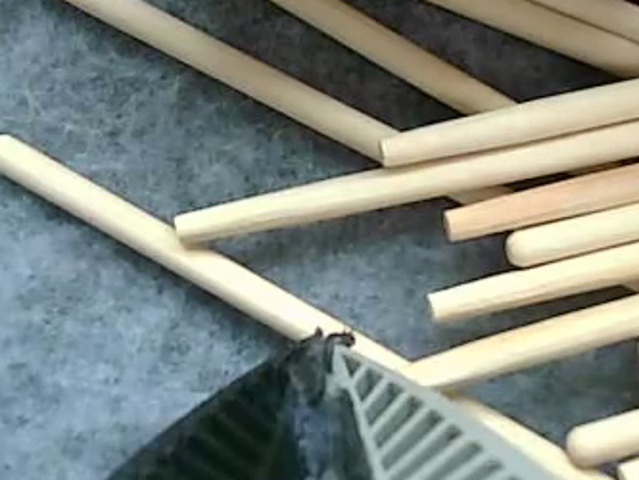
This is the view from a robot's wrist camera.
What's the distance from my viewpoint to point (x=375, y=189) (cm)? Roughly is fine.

13

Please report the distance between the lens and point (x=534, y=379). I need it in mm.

130

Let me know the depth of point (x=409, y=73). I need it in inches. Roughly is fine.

5

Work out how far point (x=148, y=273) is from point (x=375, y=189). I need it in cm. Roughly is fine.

4

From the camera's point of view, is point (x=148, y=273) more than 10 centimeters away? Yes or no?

yes

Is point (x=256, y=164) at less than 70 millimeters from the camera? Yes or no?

no

